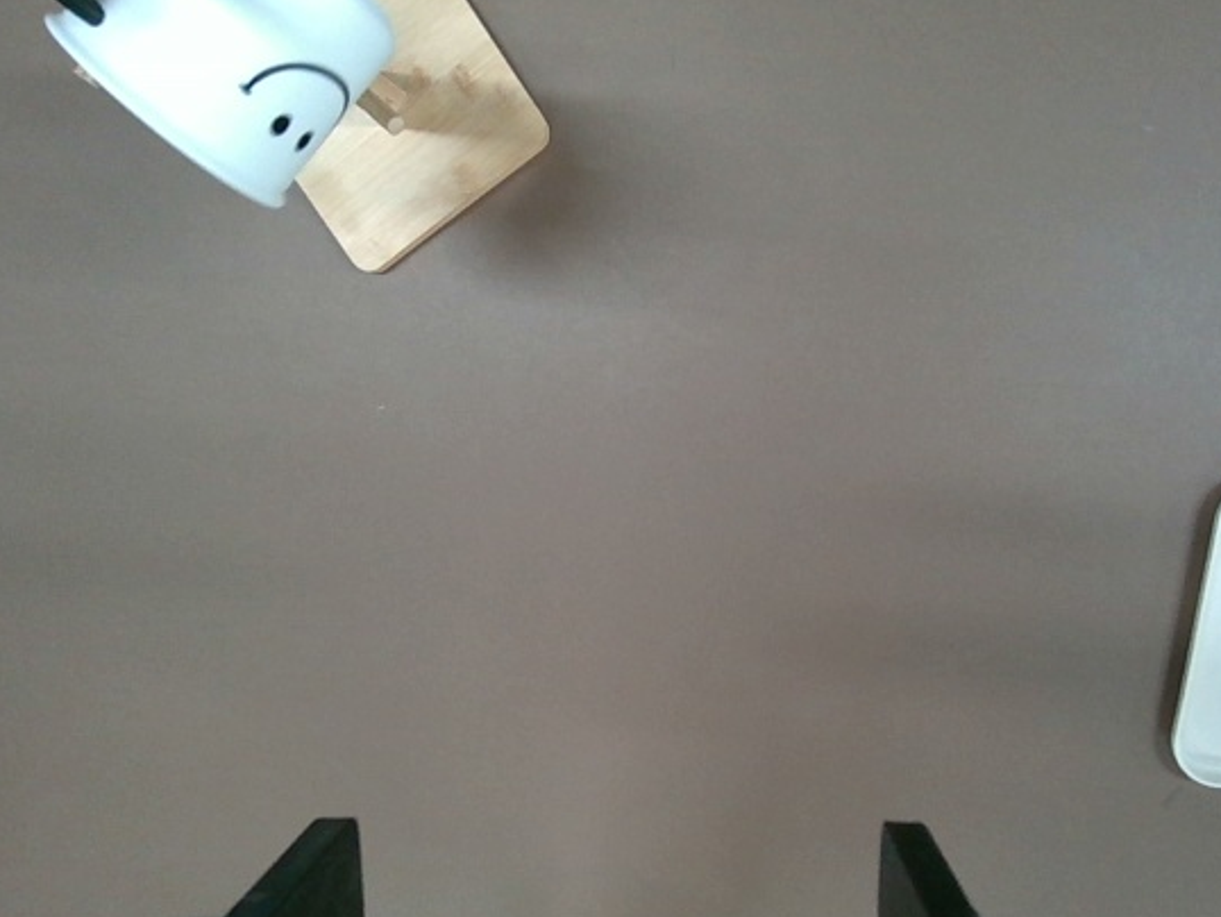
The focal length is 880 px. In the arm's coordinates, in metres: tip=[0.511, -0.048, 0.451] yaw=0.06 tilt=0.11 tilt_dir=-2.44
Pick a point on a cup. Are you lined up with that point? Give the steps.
Cup: pixel (228, 76)
Going straight down, the gripper lands at: (720, 524)
Error right in the picture ≈ -0.160 m
Error up in the picture ≈ 0.204 m
Picture right, in the arm's axes = (cos(yaw), sin(yaw)) = (cos(0.06), sin(0.06)) = (0.998, 0.060)
Picture up, in the arm's axes = (-sin(yaw), cos(yaw)) = (-0.060, 0.998)
Move = error right × picture right + error up × picture up = -0.160 × (0.998, 0.060) + 0.204 × (-0.060, 0.998) = (-0.172, 0.194) m
Goal = tip + move = (0.511, -0.048) + (-0.172, 0.194) = (0.339, 0.146) m
Distance to move = √((-0.172)² + 0.194²) = 0.259 m
Lined up (within 0.02 m)? 0.259 ≥ 0.02, so no
